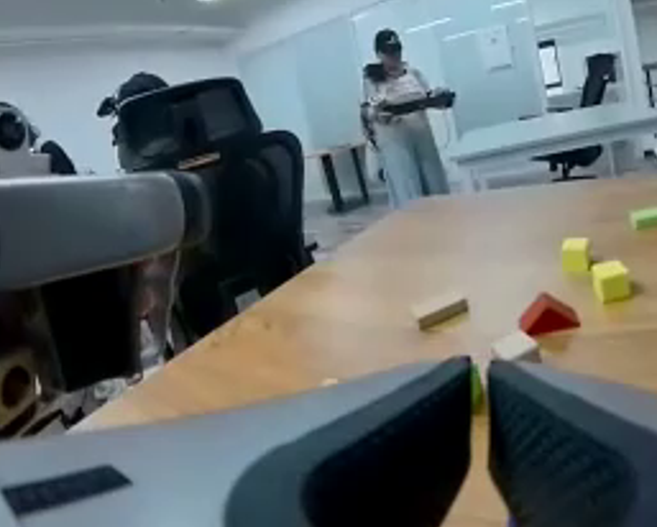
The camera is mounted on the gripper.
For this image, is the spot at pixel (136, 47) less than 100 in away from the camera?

No

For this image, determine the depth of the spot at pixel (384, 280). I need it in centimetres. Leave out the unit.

57.2

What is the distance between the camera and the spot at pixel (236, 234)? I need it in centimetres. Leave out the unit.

103.2

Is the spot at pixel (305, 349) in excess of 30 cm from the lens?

Yes

